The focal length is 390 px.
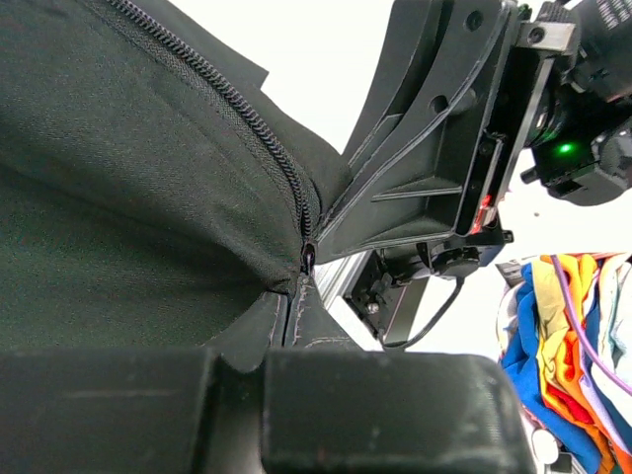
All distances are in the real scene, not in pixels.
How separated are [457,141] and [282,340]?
134 mm

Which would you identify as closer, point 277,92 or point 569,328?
point 277,92

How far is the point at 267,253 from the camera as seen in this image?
13.6 centimetres

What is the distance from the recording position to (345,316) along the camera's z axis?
0.423 metres

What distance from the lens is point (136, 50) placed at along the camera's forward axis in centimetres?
12.6

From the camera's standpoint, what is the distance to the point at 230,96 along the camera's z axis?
0.123 m

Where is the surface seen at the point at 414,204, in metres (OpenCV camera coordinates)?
(0.051, -0.017, 0.188)

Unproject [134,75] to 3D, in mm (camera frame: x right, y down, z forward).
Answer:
(-58, -55, 128)

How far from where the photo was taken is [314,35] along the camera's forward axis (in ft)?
1.874

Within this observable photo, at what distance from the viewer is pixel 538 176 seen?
10.33 inches

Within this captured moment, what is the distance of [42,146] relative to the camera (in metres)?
0.133

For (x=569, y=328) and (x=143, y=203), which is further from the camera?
(x=569, y=328)

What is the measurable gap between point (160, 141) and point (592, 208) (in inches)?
15.52

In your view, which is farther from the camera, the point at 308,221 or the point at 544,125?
the point at 544,125

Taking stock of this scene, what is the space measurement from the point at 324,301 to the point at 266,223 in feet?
0.946

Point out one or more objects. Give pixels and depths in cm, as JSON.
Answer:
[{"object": "zipper", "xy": [248, 118], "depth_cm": 12.5}]

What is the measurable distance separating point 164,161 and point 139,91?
2.4 cm

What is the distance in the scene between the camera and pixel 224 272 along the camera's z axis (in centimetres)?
15.2
